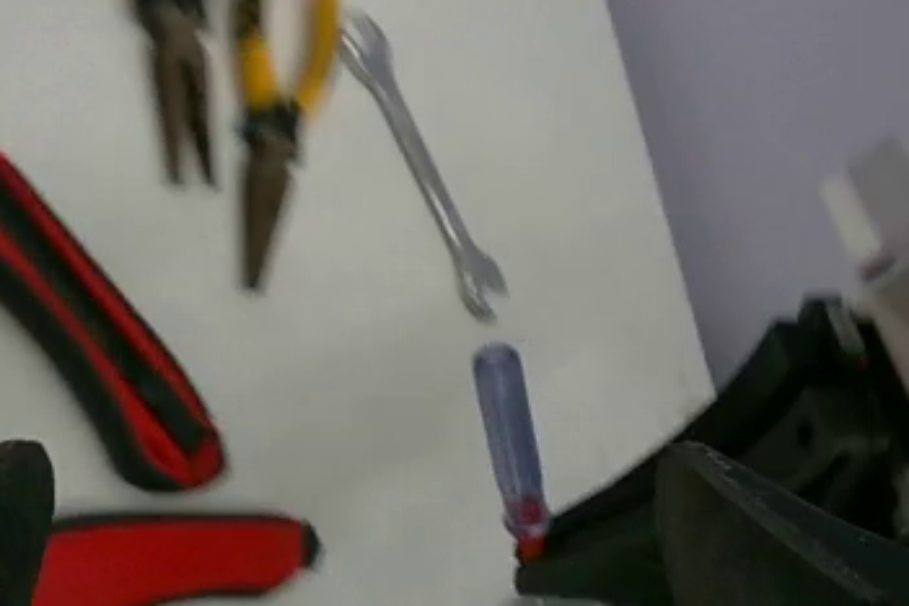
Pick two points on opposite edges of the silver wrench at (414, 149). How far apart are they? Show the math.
Actual size ≈ 16.2 cm
Edges: (347, 13), (486, 294)
Size in the image = √((486 - 347)² + (294 - 13)²) = 313 px
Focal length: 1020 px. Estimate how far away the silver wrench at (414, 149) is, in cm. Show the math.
Depth = focal length · actual size / size in the image = 1020 · 16.2 / 313 = 52.8 cm
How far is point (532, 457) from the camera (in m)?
0.30
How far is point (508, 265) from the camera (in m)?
0.58
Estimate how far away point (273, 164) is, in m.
0.42
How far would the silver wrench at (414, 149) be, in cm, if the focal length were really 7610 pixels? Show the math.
Depth = focal length · actual size / size in the image = 7610 · 16.2 / 313 = 393.9 cm
